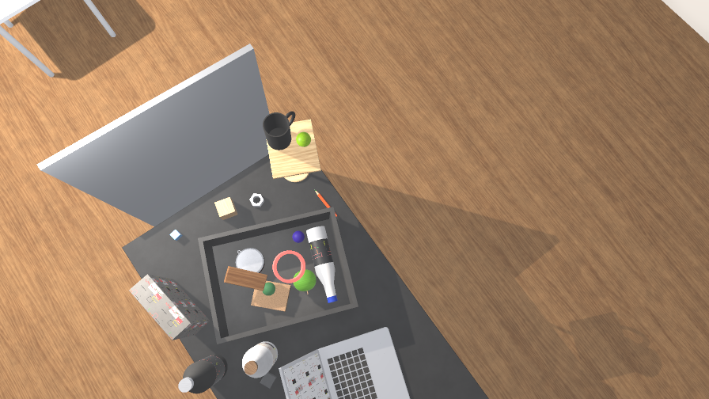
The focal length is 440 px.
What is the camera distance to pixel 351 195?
232.2 centimetres

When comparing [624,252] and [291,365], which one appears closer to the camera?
[291,365]

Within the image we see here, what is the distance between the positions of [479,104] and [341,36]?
2.881ft

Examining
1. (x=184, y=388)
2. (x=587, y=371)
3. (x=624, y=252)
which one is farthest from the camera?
(x=624, y=252)

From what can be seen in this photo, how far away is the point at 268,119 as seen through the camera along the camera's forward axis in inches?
47.44

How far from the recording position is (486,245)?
231.9cm

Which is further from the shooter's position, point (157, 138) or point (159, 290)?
point (157, 138)

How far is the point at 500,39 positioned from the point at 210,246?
83.44 inches

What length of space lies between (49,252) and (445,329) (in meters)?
1.960

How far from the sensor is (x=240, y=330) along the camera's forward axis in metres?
1.329

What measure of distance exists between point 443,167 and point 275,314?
1.382m

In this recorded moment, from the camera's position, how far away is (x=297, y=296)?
4.482 ft

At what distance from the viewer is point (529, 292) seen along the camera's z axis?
2.279 metres

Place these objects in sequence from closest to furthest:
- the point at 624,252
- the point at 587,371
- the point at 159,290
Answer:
the point at 159,290, the point at 587,371, the point at 624,252

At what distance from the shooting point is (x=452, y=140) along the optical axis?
2.444 meters

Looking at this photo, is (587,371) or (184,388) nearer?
(184,388)

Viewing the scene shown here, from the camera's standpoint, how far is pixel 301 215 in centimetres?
130.8

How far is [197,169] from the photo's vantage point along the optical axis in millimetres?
1780

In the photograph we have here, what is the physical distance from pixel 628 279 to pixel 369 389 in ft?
5.739

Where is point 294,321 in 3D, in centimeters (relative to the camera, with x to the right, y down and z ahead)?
(-16.7, 34.0, 123.6)

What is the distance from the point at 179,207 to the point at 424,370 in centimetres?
129.1

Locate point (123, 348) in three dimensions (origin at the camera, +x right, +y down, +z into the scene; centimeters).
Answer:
(-107.6, 69.4, 205.7)

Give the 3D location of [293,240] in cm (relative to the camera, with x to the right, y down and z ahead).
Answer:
(-19.5, 13.0, 140.6)
